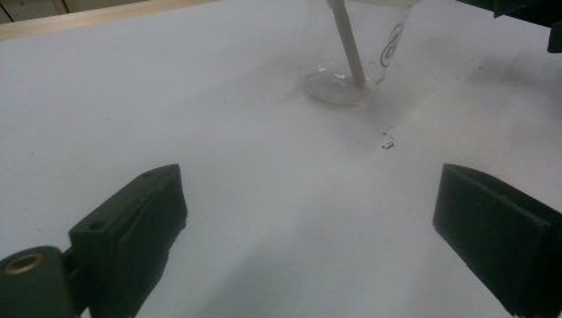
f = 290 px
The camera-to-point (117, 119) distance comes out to 0.206 m.
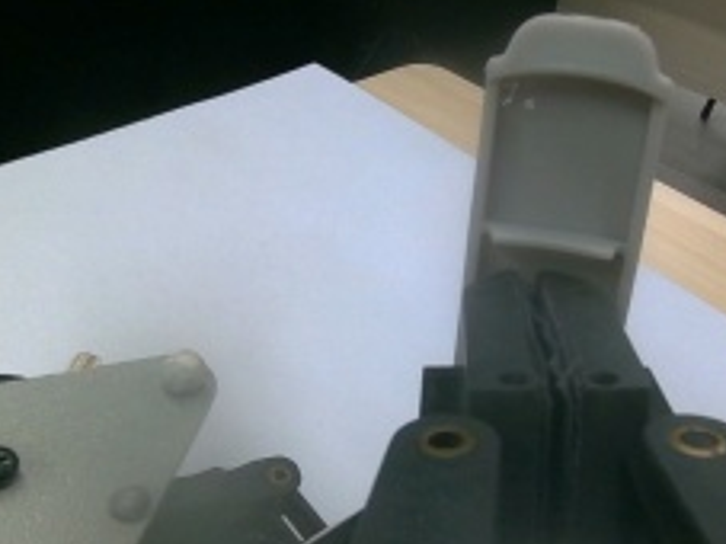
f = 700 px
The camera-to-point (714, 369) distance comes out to 0.277 m.
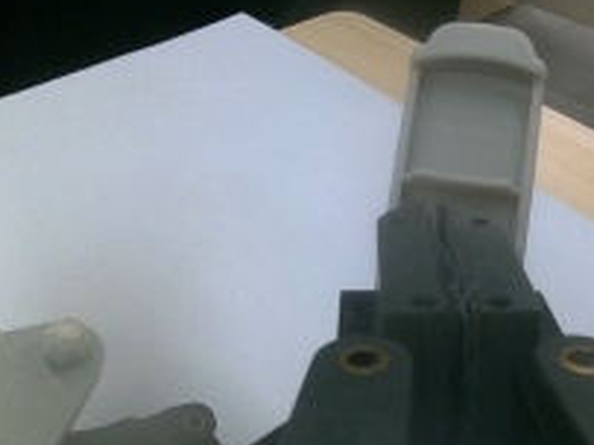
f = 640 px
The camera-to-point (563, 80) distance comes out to 1.677 m.
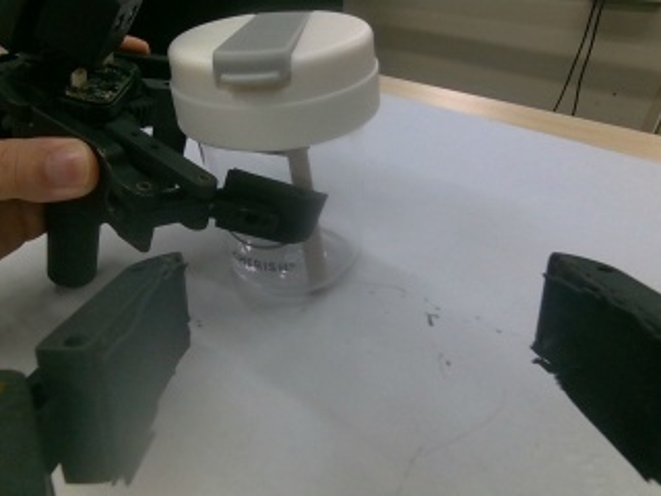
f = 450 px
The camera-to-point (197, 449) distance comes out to 0.161 m.
